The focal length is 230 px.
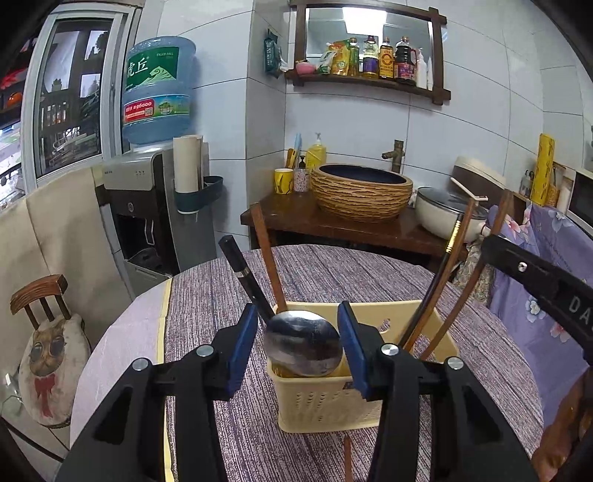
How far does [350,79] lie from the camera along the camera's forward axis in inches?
29.88

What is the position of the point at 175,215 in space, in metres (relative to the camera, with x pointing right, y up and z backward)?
(-0.391, 0.108, -0.651)

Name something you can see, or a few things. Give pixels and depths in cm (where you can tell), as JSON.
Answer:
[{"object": "dark side table", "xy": [333, 223], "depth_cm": 72.8}, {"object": "water dispenser", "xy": [148, 208]}, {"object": "small chair", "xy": [40, 297]}, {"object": "steel spoon", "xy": [302, 343], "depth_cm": 10.9}, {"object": "yellow perforated utensil basket", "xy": [326, 404], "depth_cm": 14.6}, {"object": "dark handle", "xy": [239, 268], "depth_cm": 12.1}]

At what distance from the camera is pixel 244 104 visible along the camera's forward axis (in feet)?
2.089

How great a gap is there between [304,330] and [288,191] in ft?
3.082

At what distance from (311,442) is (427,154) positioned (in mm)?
1144

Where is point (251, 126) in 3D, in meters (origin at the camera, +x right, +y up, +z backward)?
(-0.163, 0.437, -0.715)

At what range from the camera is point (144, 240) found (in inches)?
29.15

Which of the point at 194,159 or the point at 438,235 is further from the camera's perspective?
the point at 438,235

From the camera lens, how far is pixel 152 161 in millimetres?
504

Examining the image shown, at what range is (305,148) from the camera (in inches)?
41.05

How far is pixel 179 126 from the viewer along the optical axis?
0.612 m

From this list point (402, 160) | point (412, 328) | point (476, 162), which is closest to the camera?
point (412, 328)

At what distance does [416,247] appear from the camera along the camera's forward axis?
64.7 centimetres

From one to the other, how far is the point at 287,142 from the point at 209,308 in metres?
0.941

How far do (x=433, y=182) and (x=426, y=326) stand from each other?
1.027 metres

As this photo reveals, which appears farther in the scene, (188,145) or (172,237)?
(172,237)

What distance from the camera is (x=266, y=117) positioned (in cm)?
80.9
